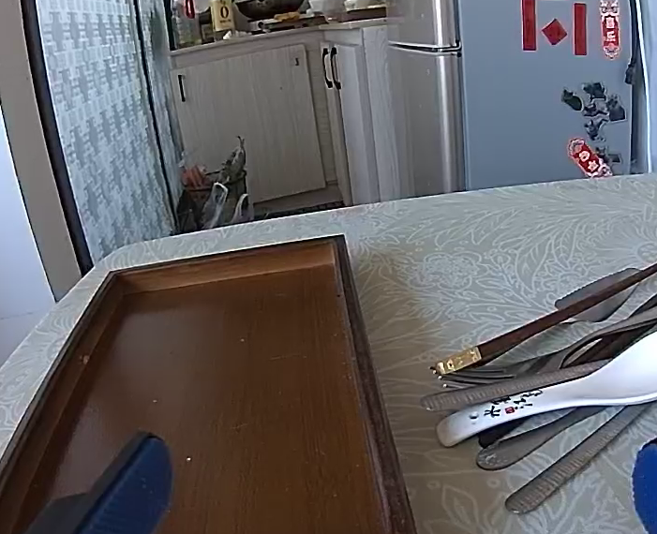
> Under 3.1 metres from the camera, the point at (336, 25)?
Yes.
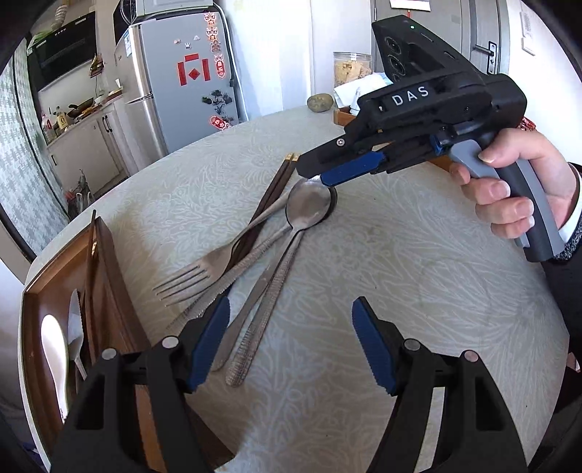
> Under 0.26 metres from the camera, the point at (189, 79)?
No.
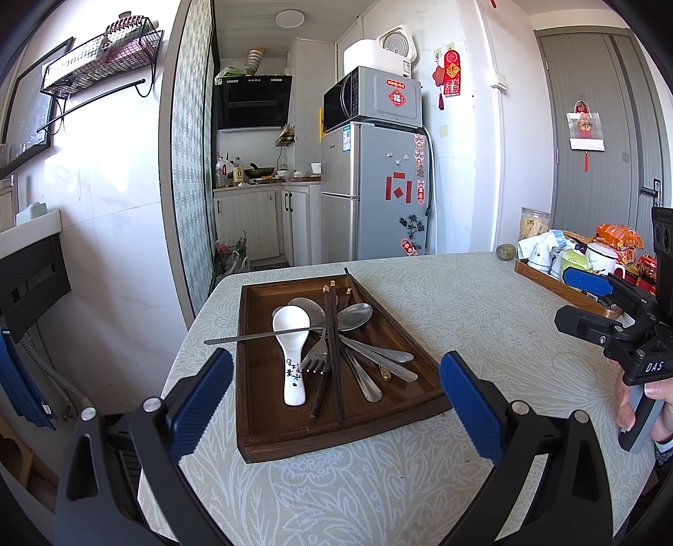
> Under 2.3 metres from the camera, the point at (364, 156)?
Yes.
